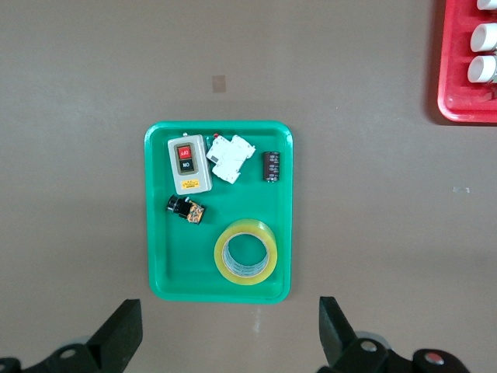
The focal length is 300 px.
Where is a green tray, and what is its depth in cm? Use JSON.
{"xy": [167, 264], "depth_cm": 58.7}
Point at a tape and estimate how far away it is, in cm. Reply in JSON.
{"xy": [245, 251], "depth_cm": 57.5}
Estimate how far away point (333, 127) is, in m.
0.538
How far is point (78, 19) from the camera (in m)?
0.544
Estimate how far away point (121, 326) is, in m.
0.127
